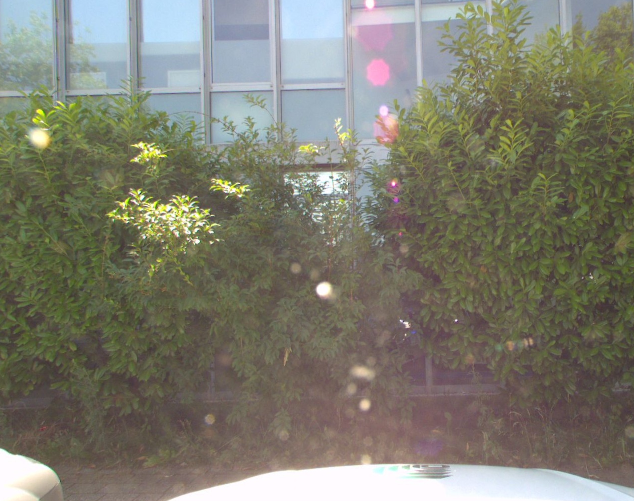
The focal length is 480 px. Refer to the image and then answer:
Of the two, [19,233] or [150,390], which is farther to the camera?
[150,390]

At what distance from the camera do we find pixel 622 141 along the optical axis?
351 cm

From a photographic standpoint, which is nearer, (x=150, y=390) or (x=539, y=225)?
(x=539, y=225)

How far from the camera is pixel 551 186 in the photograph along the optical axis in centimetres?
357

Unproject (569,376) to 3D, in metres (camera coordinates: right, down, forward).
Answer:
(2.24, 1.10, 3.92)

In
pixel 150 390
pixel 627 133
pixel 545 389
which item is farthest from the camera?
pixel 150 390

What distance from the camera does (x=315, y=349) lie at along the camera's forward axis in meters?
3.59

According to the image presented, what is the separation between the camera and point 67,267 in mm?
4350

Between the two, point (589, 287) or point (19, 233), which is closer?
point (589, 287)

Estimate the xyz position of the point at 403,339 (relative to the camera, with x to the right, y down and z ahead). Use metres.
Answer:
(0.85, 0.84, 4.54)

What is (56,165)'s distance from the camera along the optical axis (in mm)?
4483

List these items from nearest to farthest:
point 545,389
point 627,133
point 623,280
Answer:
1. point 623,280
2. point 627,133
3. point 545,389

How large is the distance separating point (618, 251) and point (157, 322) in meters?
3.82

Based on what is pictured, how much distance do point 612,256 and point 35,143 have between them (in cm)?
475

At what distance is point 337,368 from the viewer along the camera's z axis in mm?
3829

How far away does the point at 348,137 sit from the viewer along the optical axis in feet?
11.9

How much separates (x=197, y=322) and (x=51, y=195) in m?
1.54

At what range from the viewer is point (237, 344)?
3852 mm

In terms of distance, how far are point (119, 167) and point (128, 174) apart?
0.09 m

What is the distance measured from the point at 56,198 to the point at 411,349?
3208 millimetres

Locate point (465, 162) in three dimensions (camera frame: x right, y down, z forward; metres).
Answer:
(1.23, -0.71, 3.86)

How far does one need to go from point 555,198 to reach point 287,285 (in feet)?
7.48

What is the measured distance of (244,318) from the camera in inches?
144
